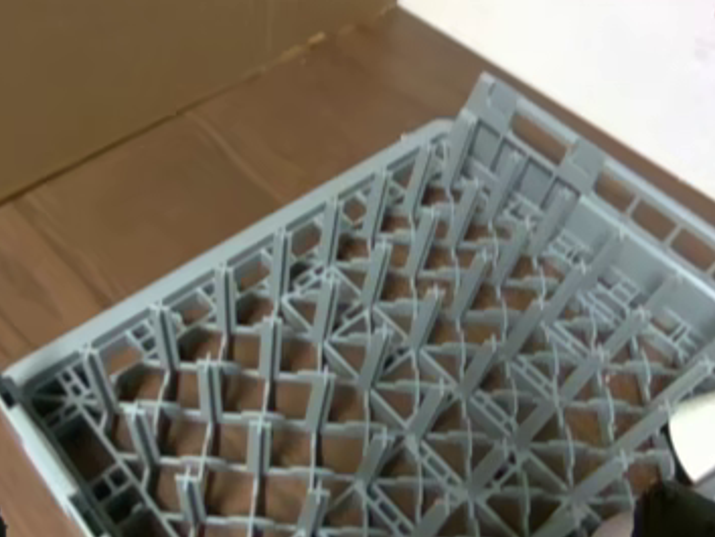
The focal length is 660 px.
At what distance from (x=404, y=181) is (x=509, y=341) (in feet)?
0.653

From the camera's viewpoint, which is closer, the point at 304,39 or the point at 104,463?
the point at 104,463

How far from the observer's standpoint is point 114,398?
18.32 inches

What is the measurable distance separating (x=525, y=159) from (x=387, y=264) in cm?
17.9

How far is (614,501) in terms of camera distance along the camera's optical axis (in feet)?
1.560

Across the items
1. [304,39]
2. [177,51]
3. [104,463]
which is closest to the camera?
[104,463]

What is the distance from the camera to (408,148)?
0.653 meters

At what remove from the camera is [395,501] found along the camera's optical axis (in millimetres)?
459

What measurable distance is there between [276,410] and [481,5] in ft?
1.807

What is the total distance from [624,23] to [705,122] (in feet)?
0.421

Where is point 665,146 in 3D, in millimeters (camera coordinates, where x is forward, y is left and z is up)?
(724, -325, 128)

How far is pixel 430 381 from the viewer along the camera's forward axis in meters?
0.525

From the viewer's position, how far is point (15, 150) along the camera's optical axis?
1.870 ft

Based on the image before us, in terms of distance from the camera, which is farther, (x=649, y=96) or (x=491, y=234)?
(x=649, y=96)

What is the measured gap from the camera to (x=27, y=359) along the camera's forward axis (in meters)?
0.443

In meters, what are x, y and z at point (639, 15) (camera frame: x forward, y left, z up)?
(0.672, -0.276, 0.249)

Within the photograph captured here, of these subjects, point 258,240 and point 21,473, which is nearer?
point 21,473

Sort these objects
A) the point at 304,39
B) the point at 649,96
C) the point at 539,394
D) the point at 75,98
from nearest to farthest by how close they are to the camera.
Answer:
the point at 539,394
the point at 75,98
the point at 649,96
the point at 304,39

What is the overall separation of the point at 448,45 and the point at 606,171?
1.070 feet

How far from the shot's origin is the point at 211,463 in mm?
451

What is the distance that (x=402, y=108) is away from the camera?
74.5cm

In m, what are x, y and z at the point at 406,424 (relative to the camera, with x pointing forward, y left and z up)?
(0.491, -0.035, -0.116)

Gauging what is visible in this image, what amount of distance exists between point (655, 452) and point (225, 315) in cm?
34.2
